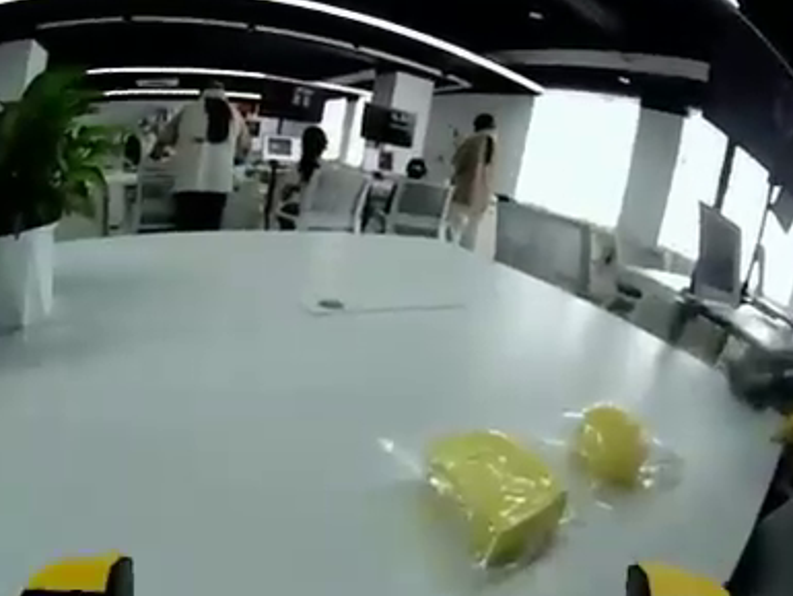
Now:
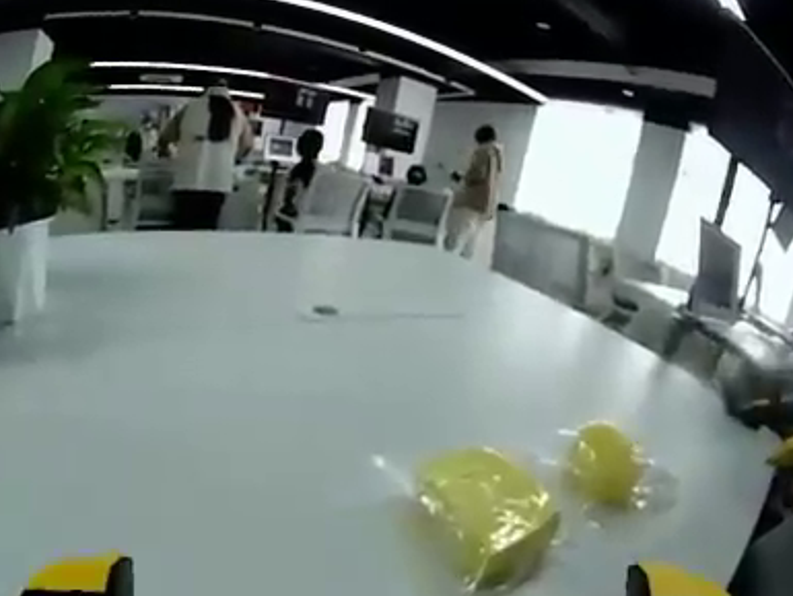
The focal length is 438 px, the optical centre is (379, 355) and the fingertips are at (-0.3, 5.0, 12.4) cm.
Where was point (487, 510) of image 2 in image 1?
[495, 489]
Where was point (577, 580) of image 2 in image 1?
[585, 560]
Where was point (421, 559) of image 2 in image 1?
[430, 540]
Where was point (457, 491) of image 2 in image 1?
[465, 473]
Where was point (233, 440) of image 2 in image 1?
[243, 431]
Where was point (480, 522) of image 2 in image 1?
[490, 501]
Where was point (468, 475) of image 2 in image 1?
[475, 456]
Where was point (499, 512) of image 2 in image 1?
[507, 491]
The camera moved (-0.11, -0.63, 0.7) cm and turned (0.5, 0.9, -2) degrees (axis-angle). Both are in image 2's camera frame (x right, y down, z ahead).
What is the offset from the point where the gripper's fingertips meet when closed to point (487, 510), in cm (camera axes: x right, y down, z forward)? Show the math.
Match in image 1: (495, 489)
Lens distortion: too large to triangulate
Estimated depth ≈ 26.3 cm
Right of the camera ≈ 6.9 cm
Down from the camera ≈ 9.9 cm
From the fingertips = (right, down, depth) - fingertips = (6.9, 9.9, 26.3) - (-0.3, 5.0, 12.4) = (7.2, 4.9, 13.9) cm
Is that point where the fingertips would close? no
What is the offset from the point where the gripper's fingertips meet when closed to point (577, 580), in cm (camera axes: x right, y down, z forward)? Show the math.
Match in image 1: (585, 560)
Lens distortion: too large to triangulate
Estimated depth ≈ 25.8 cm
Right of the camera ≈ 14.1 cm
Down from the camera ≈ 16.0 cm
From the fingertips = (right, down, depth) - fingertips = (14.1, 16.0, 25.8) - (-0.3, 5.0, 12.4) = (14.4, 11.0, 13.4) cm
Is that point where the fingertips would close? no
